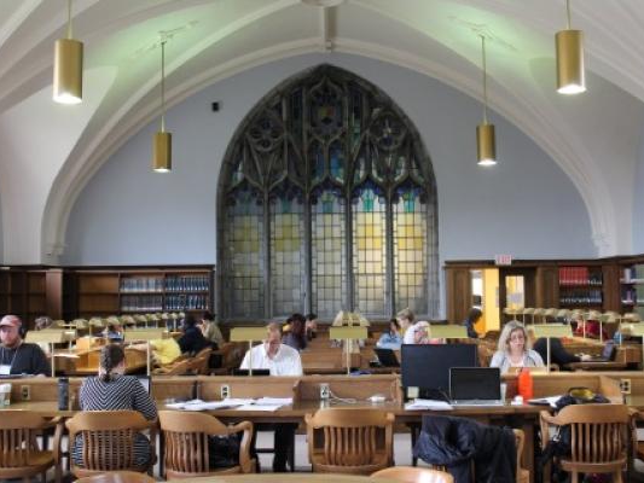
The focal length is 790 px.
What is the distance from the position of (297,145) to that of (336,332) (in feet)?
30.8

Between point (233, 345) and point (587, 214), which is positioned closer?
point (233, 345)

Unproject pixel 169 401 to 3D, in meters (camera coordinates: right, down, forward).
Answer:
(-1.15, 1.21, 6.01)

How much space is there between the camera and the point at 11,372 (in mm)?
7226

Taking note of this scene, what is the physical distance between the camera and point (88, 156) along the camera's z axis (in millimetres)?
15229

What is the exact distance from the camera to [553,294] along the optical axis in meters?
15.5

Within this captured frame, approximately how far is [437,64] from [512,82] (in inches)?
76.8

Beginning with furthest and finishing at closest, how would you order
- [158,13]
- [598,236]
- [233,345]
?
[598,236] → [233,345] → [158,13]

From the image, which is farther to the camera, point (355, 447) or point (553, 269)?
point (553, 269)

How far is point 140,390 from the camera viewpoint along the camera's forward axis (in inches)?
204

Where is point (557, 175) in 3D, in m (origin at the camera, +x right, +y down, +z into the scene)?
(4.71, -1.32, 15.74)

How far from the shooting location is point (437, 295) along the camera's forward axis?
52.2ft

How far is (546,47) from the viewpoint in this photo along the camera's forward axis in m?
12.0

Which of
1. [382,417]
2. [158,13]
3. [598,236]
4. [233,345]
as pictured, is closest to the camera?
[382,417]

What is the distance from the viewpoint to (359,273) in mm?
16239

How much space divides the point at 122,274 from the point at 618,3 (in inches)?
425

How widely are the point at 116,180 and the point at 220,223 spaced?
226 cm

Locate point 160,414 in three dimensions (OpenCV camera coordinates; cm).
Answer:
(-98, 105, 483)

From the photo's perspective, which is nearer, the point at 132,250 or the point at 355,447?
the point at 355,447

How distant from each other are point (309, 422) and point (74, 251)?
1216 centimetres

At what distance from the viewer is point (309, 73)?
635 inches

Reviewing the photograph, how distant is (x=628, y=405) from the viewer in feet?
17.9

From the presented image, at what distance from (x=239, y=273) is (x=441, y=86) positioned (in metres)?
5.59
